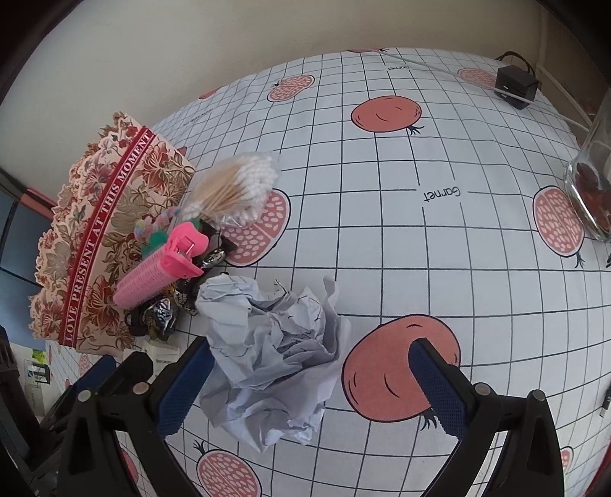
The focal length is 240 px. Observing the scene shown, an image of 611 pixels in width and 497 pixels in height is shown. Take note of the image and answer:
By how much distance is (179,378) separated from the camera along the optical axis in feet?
0.23

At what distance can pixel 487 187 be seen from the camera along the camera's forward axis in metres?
0.13

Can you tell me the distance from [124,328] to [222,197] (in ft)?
0.56

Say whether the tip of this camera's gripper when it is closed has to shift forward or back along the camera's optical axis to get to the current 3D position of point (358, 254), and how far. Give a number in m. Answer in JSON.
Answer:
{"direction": "forward", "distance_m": 0.020}

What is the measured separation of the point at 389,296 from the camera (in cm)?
13.5

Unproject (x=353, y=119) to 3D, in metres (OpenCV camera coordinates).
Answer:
(0.041, -0.143, 0.188)

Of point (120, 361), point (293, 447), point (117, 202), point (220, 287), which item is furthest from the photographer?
point (120, 361)

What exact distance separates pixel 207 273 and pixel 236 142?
157 millimetres

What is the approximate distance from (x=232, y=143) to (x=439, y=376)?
11.15 inches

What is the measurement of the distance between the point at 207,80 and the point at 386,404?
0.61 metres

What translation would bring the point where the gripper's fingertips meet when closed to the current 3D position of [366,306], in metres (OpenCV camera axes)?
(0.033, -0.015, 0.008)

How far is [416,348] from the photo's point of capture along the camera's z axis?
97 mm

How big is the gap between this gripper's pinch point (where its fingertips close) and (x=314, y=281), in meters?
0.04

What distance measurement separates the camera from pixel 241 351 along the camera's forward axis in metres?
0.09

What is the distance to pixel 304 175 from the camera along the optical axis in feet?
0.60

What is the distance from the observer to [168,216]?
186 millimetres

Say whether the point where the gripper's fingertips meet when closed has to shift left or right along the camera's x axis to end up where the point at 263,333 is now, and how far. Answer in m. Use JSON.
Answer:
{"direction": "left", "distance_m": 0.020}

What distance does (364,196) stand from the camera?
0.16 m

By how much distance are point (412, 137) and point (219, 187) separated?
0.17 m

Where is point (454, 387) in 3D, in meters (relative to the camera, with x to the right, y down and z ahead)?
(0.051, 0.041, 0.064)

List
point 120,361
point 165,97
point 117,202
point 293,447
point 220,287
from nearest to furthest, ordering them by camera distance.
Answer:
1. point 220,287
2. point 293,447
3. point 117,202
4. point 120,361
5. point 165,97

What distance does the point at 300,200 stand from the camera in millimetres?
176

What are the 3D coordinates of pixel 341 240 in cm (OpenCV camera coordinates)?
(2.1, -2.0, 15.5)

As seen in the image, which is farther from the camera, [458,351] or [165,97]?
[165,97]

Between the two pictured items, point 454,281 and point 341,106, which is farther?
point 341,106

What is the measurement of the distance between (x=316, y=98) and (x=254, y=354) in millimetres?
265
